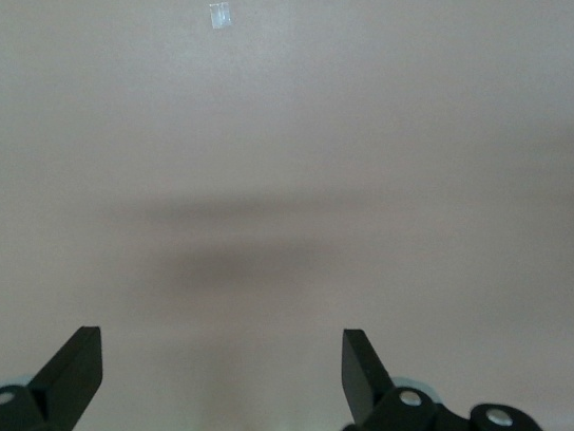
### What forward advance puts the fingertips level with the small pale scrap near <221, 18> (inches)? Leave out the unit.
14.8

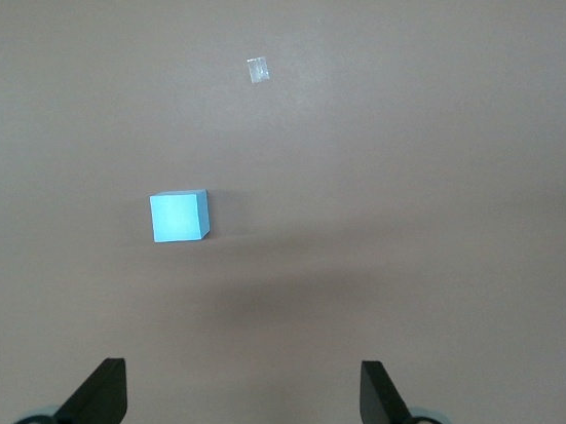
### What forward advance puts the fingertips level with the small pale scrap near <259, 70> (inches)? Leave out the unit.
14.9

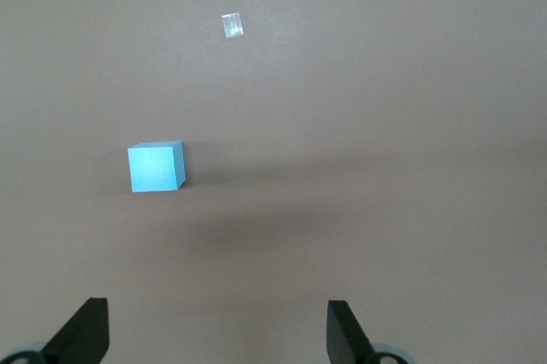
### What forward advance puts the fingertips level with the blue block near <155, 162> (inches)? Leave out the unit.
12.8

